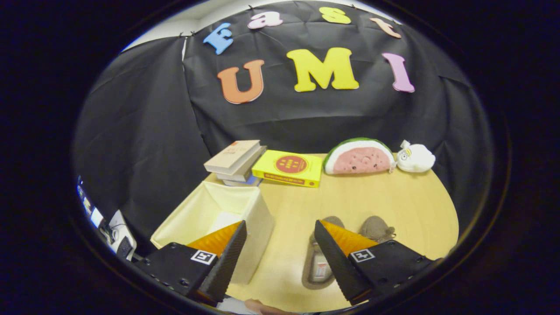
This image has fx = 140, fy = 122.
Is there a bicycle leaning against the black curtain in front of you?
No, there isn't.
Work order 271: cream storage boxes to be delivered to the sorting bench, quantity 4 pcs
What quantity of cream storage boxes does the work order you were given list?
4 pcs
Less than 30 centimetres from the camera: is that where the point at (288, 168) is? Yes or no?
No.
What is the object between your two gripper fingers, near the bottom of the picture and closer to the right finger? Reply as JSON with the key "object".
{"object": "shoe"}
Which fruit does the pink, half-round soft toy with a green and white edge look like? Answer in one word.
Watermelon
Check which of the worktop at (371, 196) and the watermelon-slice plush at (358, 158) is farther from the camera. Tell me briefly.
the watermelon-slice plush
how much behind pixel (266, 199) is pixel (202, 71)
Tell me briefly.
26.9 centimetres, approximately.
